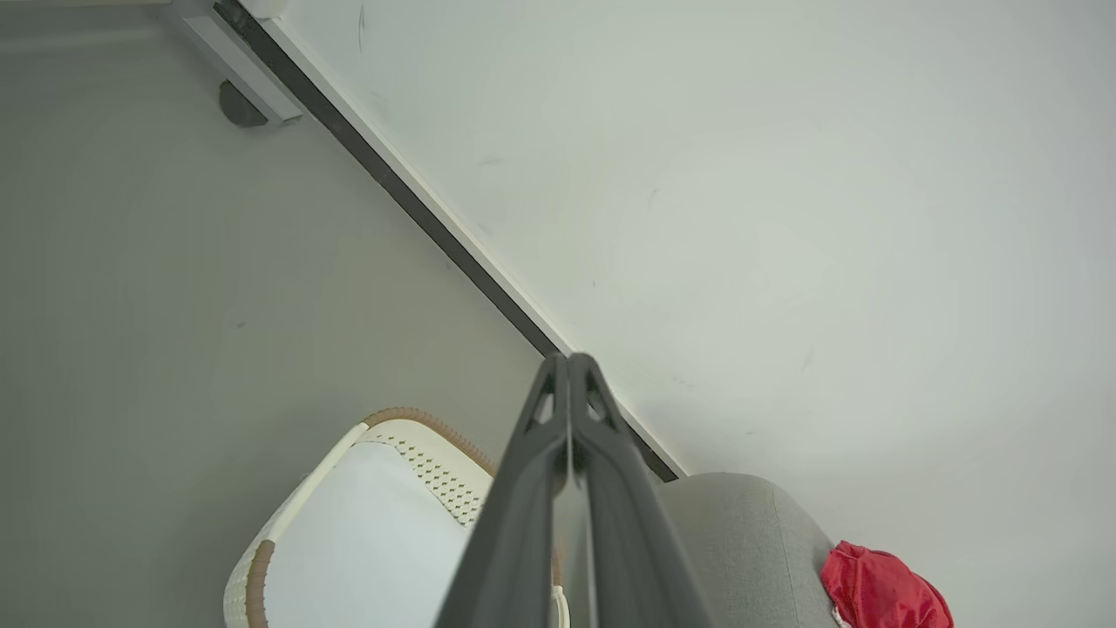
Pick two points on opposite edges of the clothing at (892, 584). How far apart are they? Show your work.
Actual span: about 13.0 cm
Edge pixels: (824, 584), (931, 584)
Apparent span = 931 - 824 = 107 px
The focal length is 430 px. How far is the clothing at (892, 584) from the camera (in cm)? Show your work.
Depth = focal length * actual span / apparent span = 430 * 13.0 / 107 = 52.2 cm
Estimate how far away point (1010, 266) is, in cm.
62.5
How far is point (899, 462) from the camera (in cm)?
88.5
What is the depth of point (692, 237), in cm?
71.2
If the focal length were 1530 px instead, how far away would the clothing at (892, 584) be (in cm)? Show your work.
Depth = focal length * actual span / apparent span = 1530 * 13.0 / 107 = 185.9 cm
